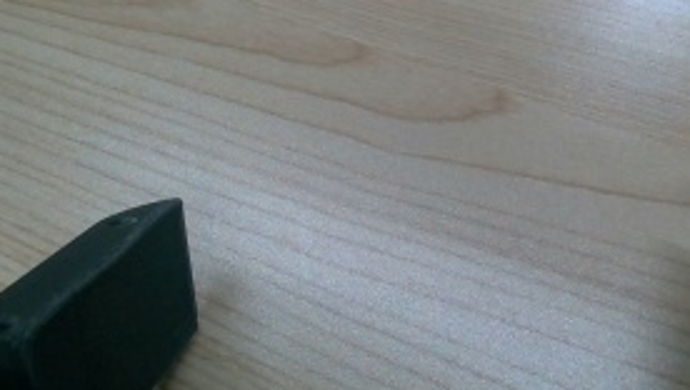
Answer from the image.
the point at 601,308 camera range: 0.094 m
dist the point at 356,16 to the point at 501,368: 0.085 m
the point at 501,368 depth estimate: 0.092 m
lens-to-point at 356,16 distance: 0.129 m
the point at 601,308 → the point at 461,238 length: 0.029 m
the point at 633,116 range from camera: 0.110 m
